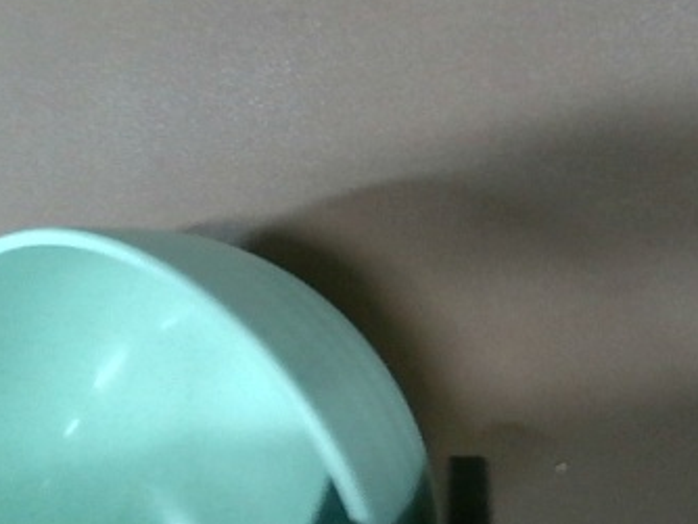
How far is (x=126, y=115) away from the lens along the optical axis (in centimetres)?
21.8

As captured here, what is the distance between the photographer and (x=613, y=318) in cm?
15.6

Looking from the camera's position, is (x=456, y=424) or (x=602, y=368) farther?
(x=456, y=424)

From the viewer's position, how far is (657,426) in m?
0.157

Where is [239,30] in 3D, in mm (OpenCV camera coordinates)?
(-25, -54, 190)

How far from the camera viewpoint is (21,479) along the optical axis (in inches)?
8.72

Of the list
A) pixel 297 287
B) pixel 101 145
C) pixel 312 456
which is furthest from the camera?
pixel 101 145

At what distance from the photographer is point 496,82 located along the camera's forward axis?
0.517ft

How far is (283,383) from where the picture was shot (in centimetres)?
13.8

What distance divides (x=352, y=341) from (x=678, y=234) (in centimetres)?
6.6

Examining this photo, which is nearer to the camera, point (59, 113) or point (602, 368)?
point (602, 368)

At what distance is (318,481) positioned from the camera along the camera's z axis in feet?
0.666

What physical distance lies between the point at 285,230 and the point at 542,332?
0.221 ft

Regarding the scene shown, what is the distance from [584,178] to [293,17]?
75mm

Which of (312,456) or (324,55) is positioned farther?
(312,456)

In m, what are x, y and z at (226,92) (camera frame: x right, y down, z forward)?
(-0.029, -0.041, 0.197)

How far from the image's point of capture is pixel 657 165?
0.473 feet

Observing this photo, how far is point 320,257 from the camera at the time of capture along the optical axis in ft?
0.634

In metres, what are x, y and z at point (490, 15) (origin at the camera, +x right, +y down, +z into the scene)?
(0.028, -0.049, 0.155)

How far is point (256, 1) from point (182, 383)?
0.098 metres

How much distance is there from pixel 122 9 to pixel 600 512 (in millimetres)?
166

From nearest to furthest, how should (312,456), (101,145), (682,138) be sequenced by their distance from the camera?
(682,138) < (312,456) < (101,145)

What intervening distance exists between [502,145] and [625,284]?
3.7cm
